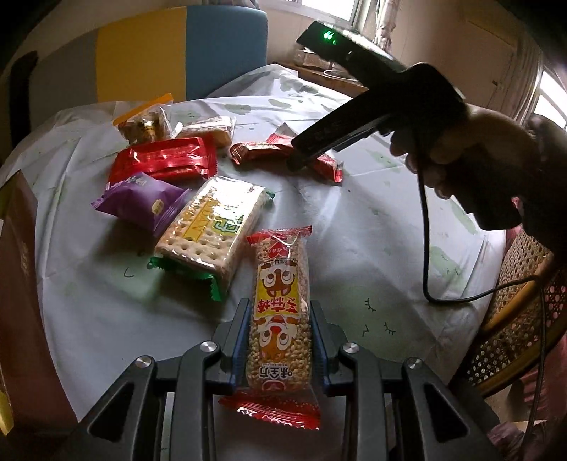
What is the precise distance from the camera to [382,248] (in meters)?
0.177

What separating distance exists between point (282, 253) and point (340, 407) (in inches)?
3.75

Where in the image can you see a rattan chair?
(514,302)

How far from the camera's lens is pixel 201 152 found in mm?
204

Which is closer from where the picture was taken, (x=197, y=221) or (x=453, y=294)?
(x=197, y=221)

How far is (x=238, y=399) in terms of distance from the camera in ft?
0.243

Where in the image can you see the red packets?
(258,151)

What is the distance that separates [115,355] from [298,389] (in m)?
0.102

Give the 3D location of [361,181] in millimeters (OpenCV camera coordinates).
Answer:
(93, -59, 247)

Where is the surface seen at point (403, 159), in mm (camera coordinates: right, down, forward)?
(221, -134, 343)

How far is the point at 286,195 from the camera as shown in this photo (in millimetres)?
201

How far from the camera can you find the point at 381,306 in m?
0.138

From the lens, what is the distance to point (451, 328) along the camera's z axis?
5.19 inches

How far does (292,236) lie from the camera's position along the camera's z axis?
128mm

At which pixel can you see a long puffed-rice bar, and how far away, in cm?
(279, 280), 10.7 cm

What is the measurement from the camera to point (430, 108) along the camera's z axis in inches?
3.55

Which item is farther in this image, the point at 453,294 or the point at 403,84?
the point at 453,294

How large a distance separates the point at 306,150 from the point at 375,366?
140 millimetres

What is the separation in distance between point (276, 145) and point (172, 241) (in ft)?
0.522

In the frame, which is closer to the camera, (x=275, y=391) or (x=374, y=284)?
(x=275, y=391)
